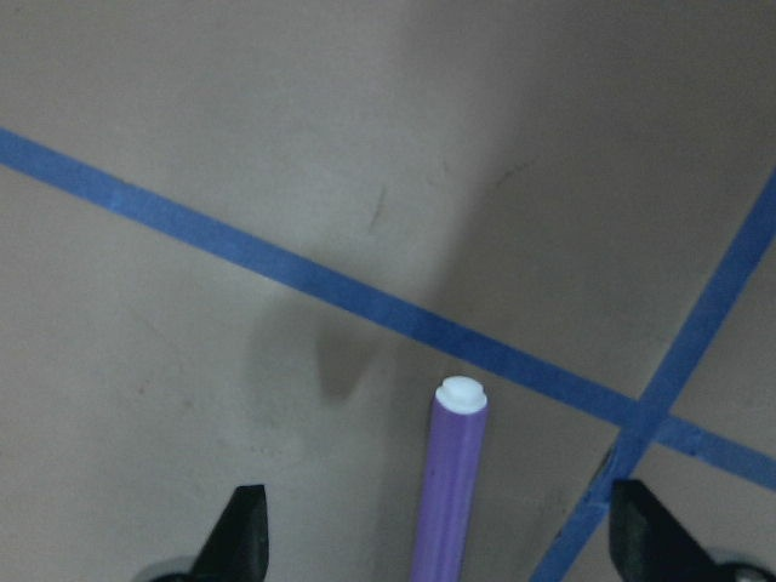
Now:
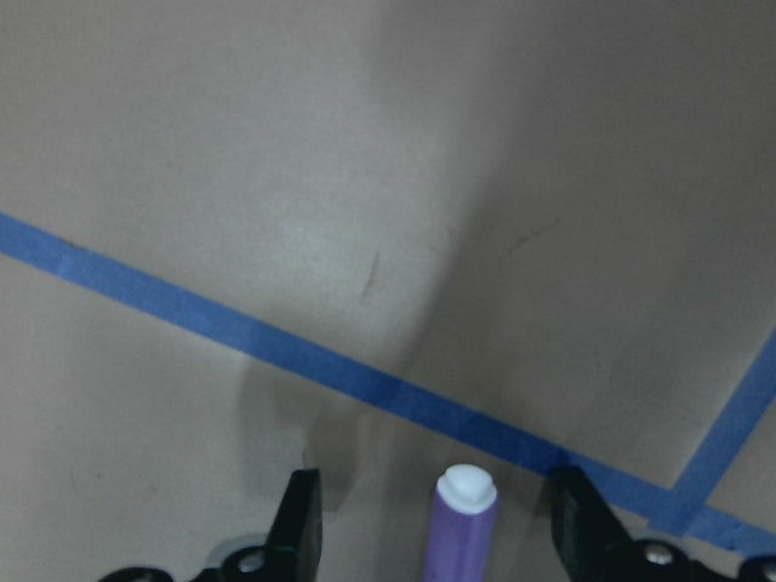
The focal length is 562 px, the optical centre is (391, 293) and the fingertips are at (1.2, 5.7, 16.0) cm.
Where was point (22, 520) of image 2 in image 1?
[73, 433]
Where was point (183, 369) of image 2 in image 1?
[217, 293]
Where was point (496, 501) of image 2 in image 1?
[486, 405]
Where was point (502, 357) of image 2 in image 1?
[491, 281]
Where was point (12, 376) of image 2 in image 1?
[68, 300]
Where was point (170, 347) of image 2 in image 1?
[206, 273]
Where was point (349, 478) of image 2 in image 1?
[360, 389]
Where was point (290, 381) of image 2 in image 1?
[308, 302]
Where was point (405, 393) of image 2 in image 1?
[406, 312]
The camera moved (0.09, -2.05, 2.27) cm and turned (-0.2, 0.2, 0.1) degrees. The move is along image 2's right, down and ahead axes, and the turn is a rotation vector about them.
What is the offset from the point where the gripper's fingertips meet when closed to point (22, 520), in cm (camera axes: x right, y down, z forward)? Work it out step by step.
In image 1: (73, 433)
Lens distortion: small
Without the rotation = (73, 433) rotated by (0.2, -0.2, -0.1) degrees = (71, 432)
Disparity in y = 432 - 520 = -88 px
Pixels from centre = 432 - 293 = 139 px
Depth = (focal length * move down - pixels from centre * move ahead) / disparity = (562 * (-2.05) - 139 * 2.27) / (-88) = (-1152.1 - 315.53) / (-88) = -1467.63 / (-88) = 16.7 cm
Right of the camera = (x - centre x) * depth / focal length = (22 - 391) * 16.7 / 562 = -11.0 cm
Down from the camera = (y - centre y) * depth / focal length = (520 - 293) * 16.7 / 562 = 6.7 cm
From the fingertips = (right, down, depth) - fingertips = (-11.0, 6.7, 16.7) - (1.2, 5.7, 16.0) = (-12.2, 1.0, 0.7) cm
Between the fingers? no
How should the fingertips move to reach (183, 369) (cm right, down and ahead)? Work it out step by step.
In image 1: (217, 293)
Lens distortion: small
Without the rotation = (217, 293) rotated by (0.2, -0.2, -0.1) degrees = (215, 291)
Disparity in y = 291 - 369 = -78 px
Pixels from centre = 291 - 293 = -2 px
Depth = (focal length * move down - pixels from centre * move ahead) / disparity = (562 * (-2.05) - (-2) * 2.27) / (-78) = (-1152.1 - (-4.54)) / (-78) = -1147.56 / (-78) = 14.7 cm
Right of the camera = (x - centre x) * depth / focal length = (183 - 391) * 14.7 / 562 = -5.4 cm
Down from the camera = (y - centre y) * depth / focal length = (369 - 293) * 14.7 / 562 = 2.0 cm
From the fingertips = (right, down, depth) - fingertips = (-5.4, 2.0, 14.7) - (1.2, 5.7, 16.0) = (-6.6, -3.7, -1.3) cm
Between the fingers? no
